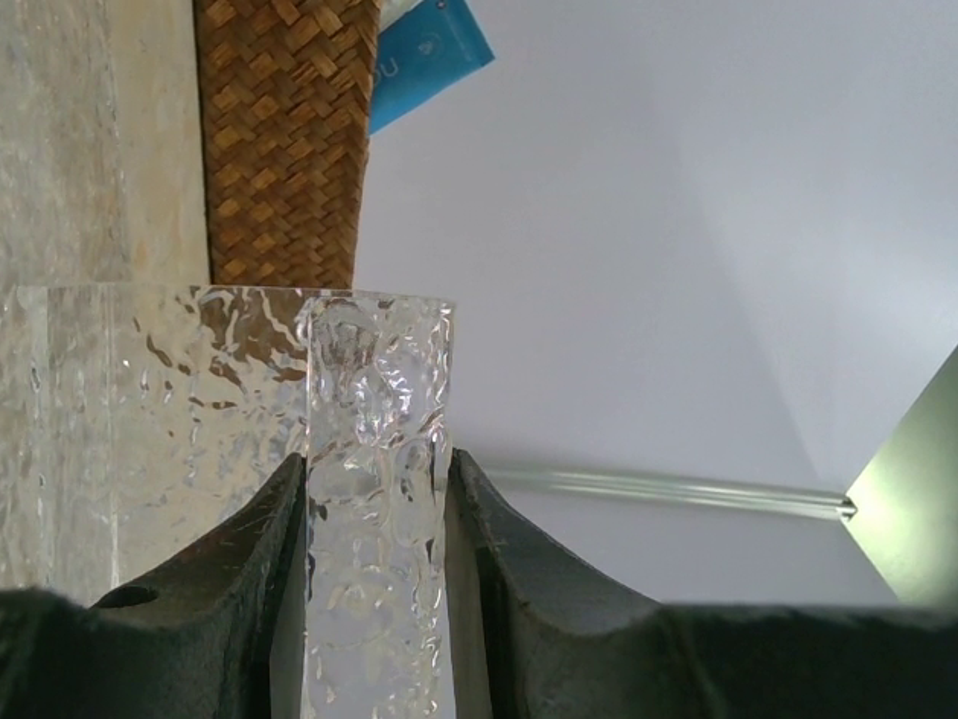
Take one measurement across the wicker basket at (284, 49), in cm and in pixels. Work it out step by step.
Actual span ≈ 7.9 cm
Edge pixels: (203, 143), (366, 143)
Span in pixels = 366 − 203 = 163 px
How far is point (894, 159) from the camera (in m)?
0.758
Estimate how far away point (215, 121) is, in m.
0.308
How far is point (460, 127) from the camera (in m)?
0.724
